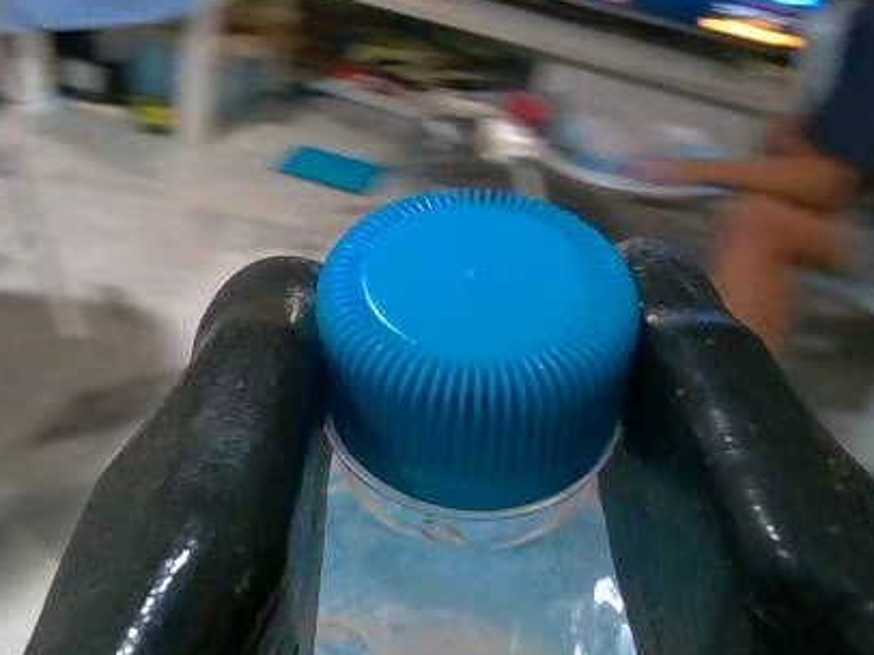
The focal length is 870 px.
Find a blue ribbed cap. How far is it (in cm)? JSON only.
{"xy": [478, 343], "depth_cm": 7.3}
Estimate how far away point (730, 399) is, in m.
0.067
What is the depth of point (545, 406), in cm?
7.1
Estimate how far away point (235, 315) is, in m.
0.077
